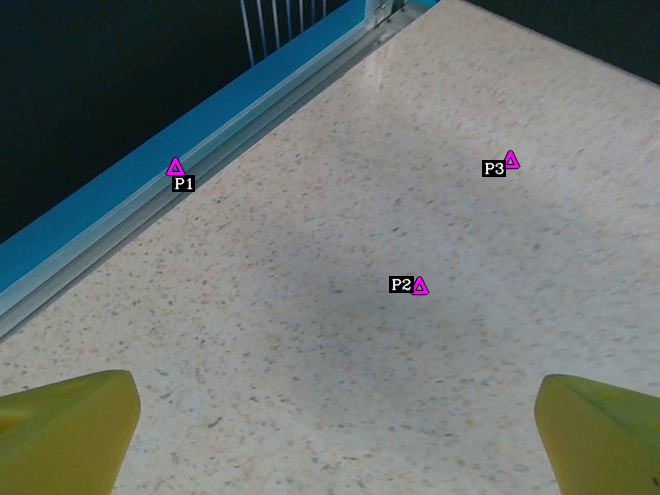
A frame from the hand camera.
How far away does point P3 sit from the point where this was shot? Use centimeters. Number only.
32.6
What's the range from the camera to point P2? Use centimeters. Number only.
26.7
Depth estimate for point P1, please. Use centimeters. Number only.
31.7
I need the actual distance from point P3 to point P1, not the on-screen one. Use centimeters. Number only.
27.0
